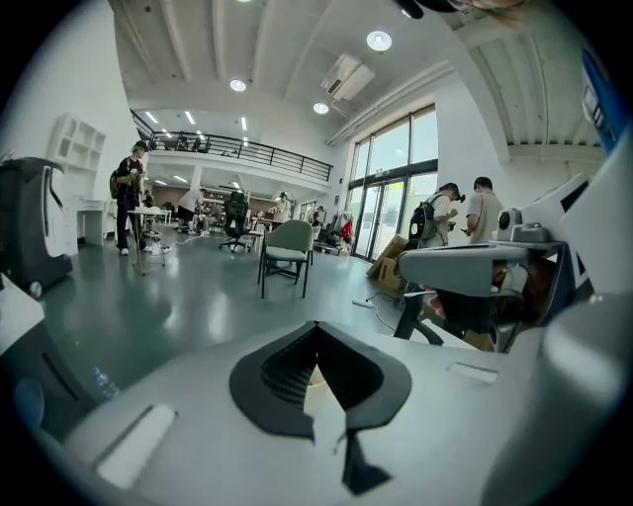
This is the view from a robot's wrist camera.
(1) How much greater is the camera distance to point (357, 204) than to point (268, 274), in centimetres? No need to be exact.
Solution: 294
(2) depth from camera for point (218, 161)
I need it in centimetres. No need to be exact.
Solution: 417
(3) Which one is deeper in the image, point (346, 182) or point (352, 268)?
Solution: point (346, 182)
